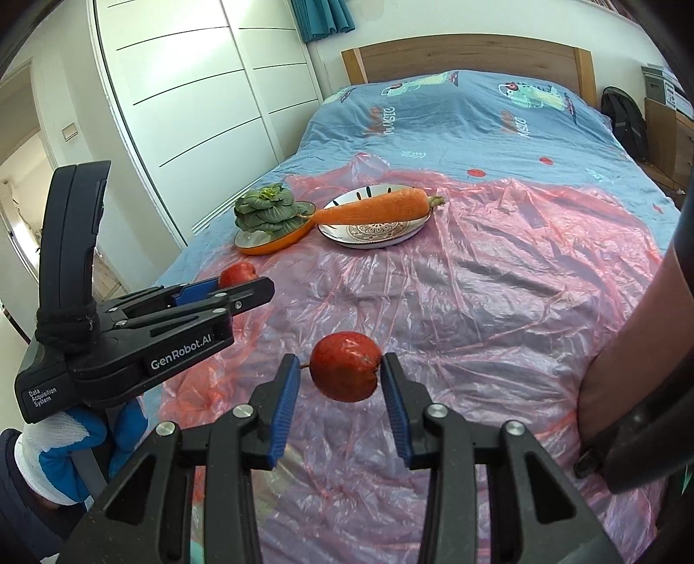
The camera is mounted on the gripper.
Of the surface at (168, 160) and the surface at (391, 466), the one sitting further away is the surface at (168, 160).
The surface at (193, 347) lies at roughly 10.3 centimetres from the camera.
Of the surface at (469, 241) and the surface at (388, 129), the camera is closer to the surface at (469, 241).
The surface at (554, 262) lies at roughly 24.0 centimetres from the camera.
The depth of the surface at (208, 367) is 27.9 centimetres.
